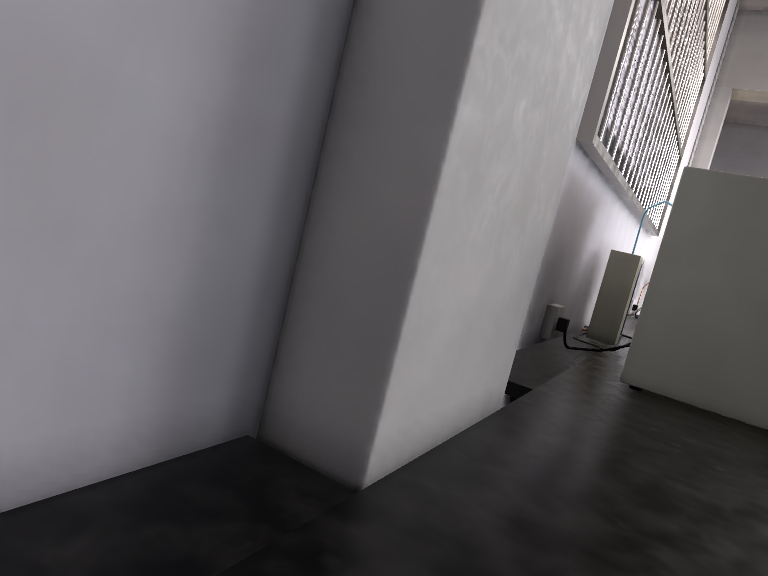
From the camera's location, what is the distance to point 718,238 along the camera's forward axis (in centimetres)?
105.1

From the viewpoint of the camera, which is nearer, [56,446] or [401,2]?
[56,446]

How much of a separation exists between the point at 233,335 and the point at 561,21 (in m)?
0.452

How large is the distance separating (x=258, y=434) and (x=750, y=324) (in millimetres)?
932

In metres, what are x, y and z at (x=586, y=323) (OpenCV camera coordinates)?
(0.736, 0.129, 2.053)

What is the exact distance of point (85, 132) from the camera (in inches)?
12.41

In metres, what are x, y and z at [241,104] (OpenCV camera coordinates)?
(-0.102, -0.132, 0.405)

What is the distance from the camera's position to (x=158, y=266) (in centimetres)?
38.1

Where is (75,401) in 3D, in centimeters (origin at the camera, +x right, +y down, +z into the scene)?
(-19.4, 7.1, 35.5)

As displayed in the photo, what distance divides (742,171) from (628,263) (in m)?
6.551

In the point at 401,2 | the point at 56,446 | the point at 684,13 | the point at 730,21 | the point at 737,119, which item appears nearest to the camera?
the point at 56,446

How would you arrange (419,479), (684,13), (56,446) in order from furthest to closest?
(684,13), (419,479), (56,446)

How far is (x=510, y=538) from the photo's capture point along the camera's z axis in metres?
0.444

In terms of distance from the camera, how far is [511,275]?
66.9 cm

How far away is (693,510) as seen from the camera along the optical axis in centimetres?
59.2

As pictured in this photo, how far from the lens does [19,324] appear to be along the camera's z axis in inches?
12.31

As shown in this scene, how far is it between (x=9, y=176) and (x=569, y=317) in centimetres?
163.8

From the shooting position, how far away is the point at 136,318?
0.378 m

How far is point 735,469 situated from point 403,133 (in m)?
0.677

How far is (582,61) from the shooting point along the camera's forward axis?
683mm

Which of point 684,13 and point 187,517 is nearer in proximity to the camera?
point 187,517

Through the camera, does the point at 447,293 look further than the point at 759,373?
No

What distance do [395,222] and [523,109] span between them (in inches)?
7.99
